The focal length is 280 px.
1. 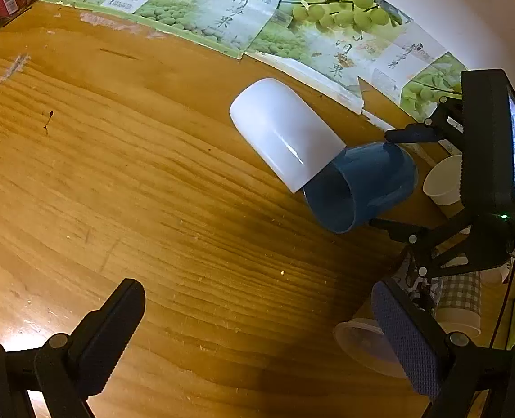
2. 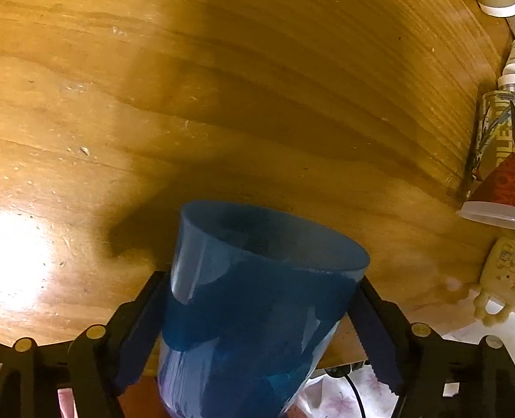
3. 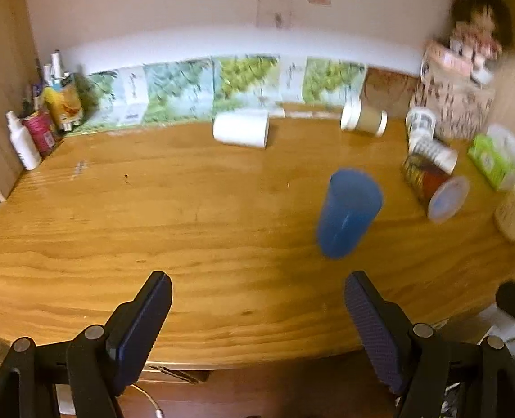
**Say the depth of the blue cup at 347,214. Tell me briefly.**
It's about 27.1 centimetres away.

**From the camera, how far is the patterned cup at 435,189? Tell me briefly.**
The depth is 35.4 centimetres.

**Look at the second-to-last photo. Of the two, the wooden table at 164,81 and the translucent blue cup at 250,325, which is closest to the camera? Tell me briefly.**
Pretty sure it's the translucent blue cup.

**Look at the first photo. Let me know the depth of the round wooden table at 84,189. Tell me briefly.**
Depth: 20.0 centimetres.

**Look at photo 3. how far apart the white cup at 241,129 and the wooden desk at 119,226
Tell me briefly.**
Roughly 24.5 centimetres.

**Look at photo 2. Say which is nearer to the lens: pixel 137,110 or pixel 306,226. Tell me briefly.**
Pixel 137,110 is closest.

